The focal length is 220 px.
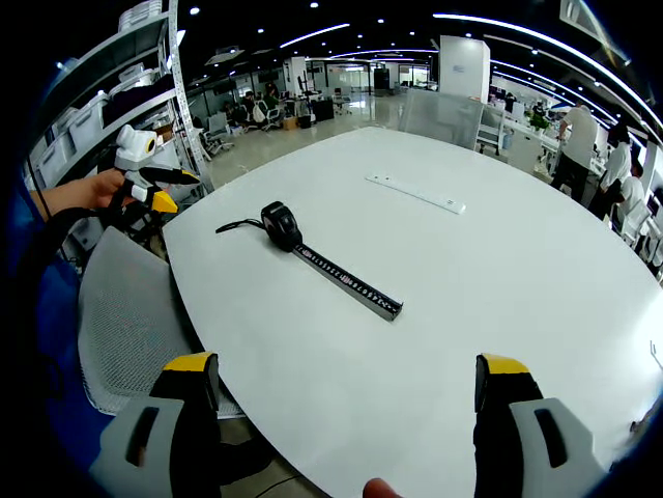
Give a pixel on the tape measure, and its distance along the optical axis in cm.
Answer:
[281,223], 39.2 cm

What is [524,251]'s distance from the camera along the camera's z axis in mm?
371

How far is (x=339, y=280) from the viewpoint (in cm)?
35.7

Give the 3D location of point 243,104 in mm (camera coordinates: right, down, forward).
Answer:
(-2666, -4153, 4663)

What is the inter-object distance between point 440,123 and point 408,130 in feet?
0.617

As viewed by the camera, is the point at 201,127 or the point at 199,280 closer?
the point at 199,280

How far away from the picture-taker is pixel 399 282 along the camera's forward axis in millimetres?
355

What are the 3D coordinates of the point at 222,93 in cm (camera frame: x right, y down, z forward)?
(-341.1, -463.1, 444.2)

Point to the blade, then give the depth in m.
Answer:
(347,278), 0.355 m

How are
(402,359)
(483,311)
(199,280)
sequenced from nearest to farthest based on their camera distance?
(402,359)
(483,311)
(199,280)

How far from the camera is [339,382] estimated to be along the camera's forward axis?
25.0 cm

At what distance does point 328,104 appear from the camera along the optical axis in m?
4.657

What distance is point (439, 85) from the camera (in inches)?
159.76

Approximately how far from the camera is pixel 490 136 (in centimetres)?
184.7

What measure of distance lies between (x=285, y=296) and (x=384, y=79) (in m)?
7.292

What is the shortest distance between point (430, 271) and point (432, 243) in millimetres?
76

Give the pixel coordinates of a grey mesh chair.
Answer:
[135, 311]

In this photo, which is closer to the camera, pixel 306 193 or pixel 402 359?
pixel 402 359

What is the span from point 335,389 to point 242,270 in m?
0.283

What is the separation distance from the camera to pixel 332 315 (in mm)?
323
